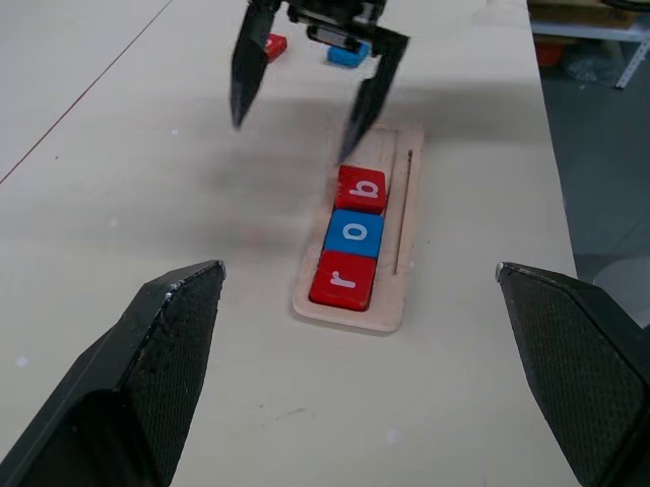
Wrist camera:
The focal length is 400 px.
<question>Tell me the distance between the camera and the blue block at column 355, row 232.</question>
<answer>0.233 meters</answer>
<question>Would a 0.05 meters slot accommodate the blue block at column 355, row 232 widthwise? True or false?</question>
<answer>true</answer>
<question>0.053 meters wide hole, the red block at column 343, row 278 pass or not
True or false?</question>
<answer>true</answer>
